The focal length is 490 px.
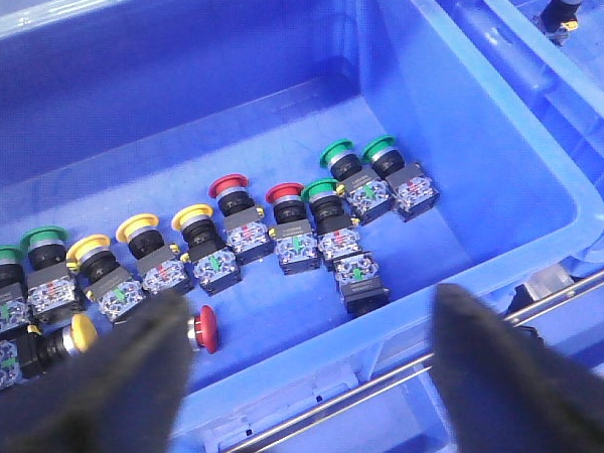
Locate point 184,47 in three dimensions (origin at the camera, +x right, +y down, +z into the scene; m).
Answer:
(-0.104, -0.158, 0.434)

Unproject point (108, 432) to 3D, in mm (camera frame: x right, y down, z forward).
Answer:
(-30, 31, 77)

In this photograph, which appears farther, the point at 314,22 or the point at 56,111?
the point at 314,22

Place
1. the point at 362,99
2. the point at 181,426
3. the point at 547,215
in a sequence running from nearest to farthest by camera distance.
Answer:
1. the point at 181,426
2. the point at 547,215
3. the point at 362,99

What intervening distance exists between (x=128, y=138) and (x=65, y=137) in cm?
5.7

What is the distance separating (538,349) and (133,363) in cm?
6.7

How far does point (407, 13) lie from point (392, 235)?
0.187 metres

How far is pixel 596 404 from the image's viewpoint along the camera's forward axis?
0.068 meters

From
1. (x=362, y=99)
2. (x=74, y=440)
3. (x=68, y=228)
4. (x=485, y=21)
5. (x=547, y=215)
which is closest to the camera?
(x=74, y=440)

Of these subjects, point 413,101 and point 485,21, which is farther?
point 413,101

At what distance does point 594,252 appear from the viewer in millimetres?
374

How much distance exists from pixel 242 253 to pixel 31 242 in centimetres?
18.1

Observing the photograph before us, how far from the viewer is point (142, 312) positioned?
0.319 ft

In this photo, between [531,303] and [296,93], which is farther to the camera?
[296,93]

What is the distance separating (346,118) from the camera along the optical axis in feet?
1.684

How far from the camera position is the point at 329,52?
0.514 m

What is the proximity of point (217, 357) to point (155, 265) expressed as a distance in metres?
0.093

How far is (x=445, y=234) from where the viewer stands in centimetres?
44.6

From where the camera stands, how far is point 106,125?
1.554 ft

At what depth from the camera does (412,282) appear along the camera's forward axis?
1.405 feet

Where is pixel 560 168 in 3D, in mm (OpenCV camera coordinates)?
(151, -34, 289)

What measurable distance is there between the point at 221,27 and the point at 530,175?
0.285 metres

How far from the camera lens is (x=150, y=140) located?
20.05 inches
